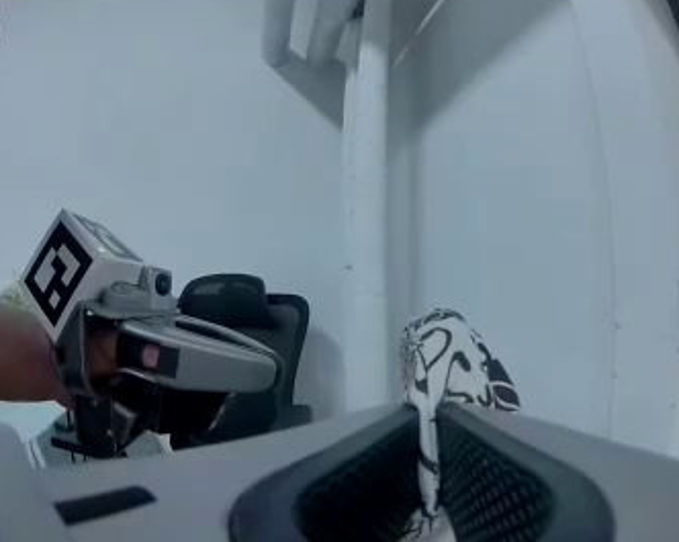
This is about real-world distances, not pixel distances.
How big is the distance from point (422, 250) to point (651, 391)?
0.747 meters

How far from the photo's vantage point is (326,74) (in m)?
1.310

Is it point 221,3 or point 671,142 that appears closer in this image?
point 671,142

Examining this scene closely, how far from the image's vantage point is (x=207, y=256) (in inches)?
48.72

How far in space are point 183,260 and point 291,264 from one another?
1.401ft

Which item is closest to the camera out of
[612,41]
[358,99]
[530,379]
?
[612,41]

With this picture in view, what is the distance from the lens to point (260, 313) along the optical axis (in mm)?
1073

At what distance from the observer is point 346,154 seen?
0.984m

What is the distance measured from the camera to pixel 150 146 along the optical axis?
1.182 metres

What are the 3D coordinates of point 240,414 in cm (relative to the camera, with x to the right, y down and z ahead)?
(-34.8, 47.6, 102.4)

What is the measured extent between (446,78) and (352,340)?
80.3cm

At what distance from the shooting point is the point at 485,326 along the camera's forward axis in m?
0.638

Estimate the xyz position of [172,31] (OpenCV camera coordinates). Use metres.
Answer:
(-0.824, -1.044, 1.174)

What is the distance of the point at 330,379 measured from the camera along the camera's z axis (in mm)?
1336

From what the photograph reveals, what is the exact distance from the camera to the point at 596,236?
35.0 cm

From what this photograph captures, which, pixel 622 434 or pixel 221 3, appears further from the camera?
pixel 221 3

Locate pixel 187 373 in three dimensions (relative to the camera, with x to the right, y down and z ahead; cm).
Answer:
(-9.7, 6.3, 19.2)

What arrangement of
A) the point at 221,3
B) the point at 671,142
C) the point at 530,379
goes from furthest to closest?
the point at 221,3 → the point at 530,379 → the point at 671,142

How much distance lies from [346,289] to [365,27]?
2.646 ft

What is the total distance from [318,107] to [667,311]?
4.664 ft

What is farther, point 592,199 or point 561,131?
point 561,131

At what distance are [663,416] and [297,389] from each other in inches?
49.69

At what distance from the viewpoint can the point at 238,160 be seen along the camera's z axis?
1.253 meters
